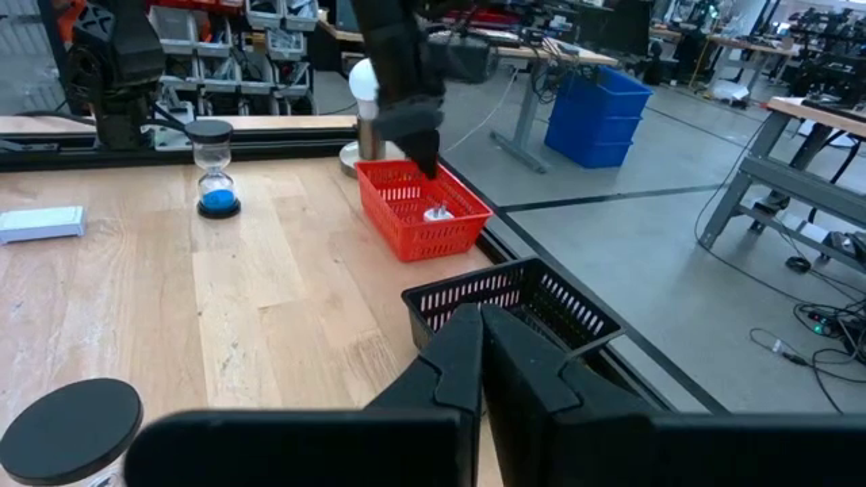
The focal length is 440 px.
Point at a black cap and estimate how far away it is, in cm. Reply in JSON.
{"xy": [206, 130], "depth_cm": 45.1}
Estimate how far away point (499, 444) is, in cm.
8.4
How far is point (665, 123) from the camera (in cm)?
440.6
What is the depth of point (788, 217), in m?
2.438
